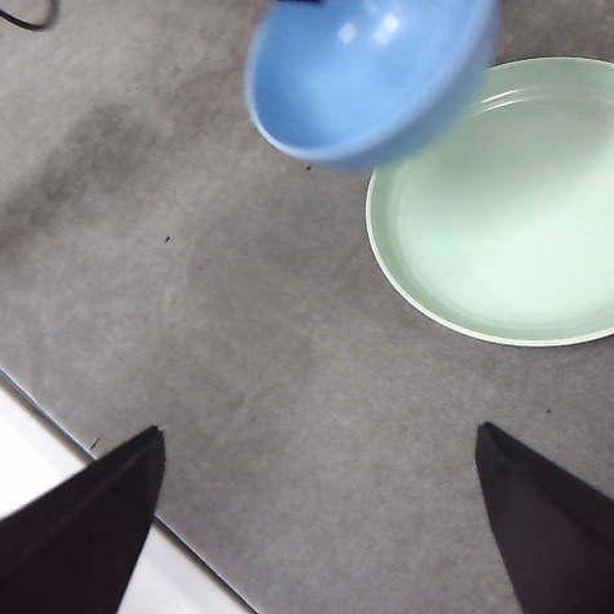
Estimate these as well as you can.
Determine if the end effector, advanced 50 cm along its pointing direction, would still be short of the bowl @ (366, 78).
no

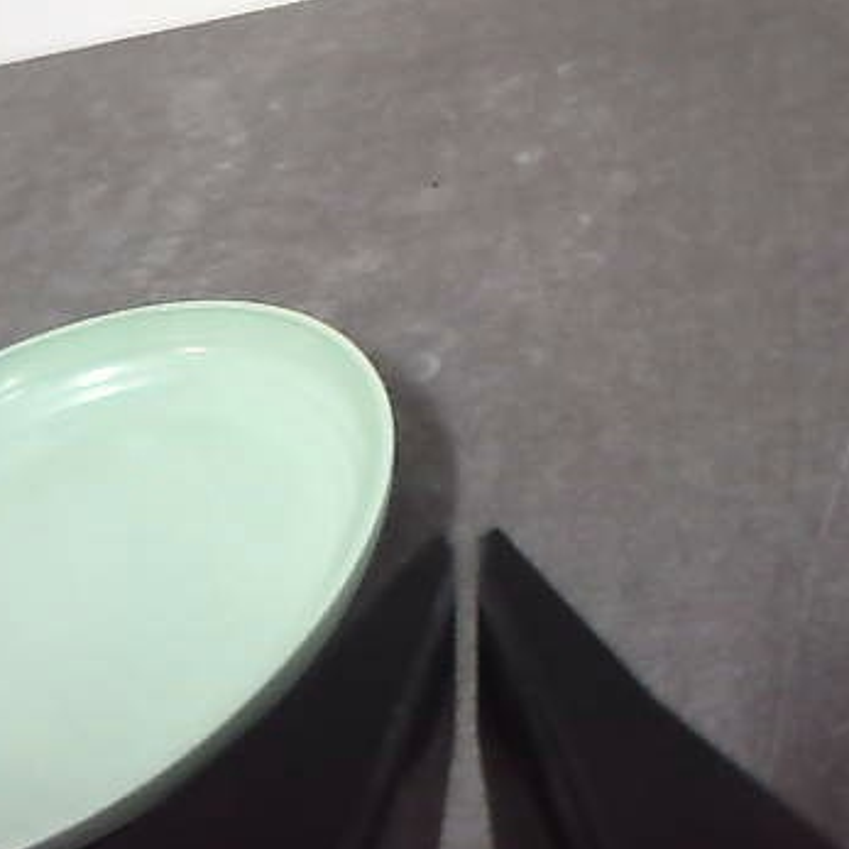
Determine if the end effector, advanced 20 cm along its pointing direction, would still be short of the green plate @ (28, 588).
no

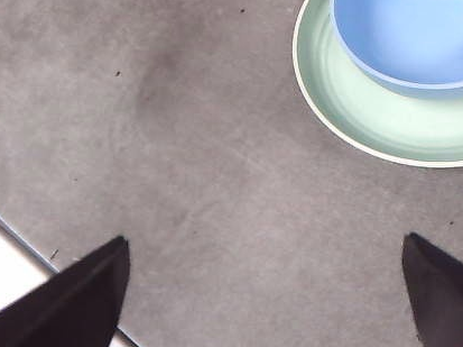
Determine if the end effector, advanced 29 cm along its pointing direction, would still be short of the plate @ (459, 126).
no

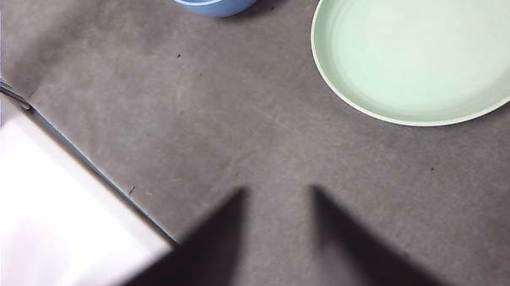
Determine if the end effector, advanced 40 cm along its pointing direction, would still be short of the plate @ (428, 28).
no

